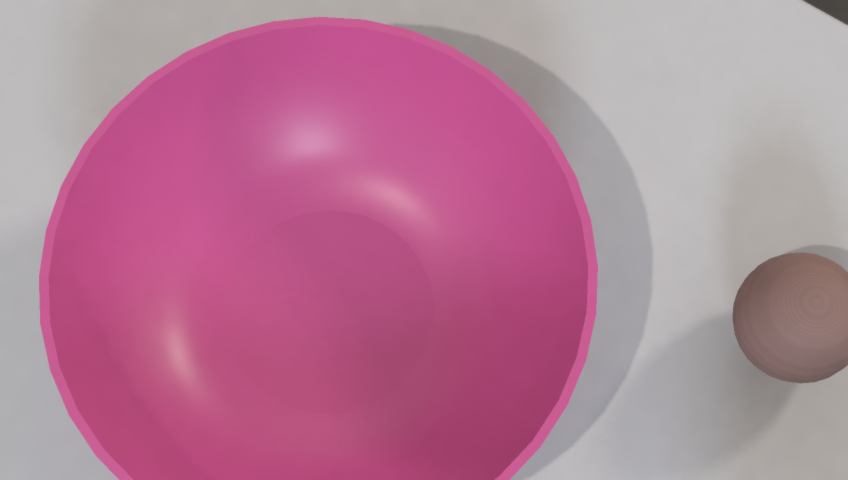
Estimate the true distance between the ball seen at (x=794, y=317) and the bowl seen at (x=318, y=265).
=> It's about 159 millimetres.
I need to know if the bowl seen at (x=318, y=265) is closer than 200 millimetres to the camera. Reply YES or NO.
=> NO.
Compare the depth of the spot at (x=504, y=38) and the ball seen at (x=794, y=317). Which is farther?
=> The spot at (x=504, y=38) sits farther back.
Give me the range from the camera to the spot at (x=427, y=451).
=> Maybe 446 millimetres.
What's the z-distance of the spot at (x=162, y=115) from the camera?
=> I'd say 454 millimetres.
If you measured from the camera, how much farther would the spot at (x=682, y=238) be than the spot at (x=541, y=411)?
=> By about 64 millimetres.
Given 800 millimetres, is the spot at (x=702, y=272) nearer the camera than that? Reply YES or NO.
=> YES.
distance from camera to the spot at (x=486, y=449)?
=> Roughly 431 millimetres.
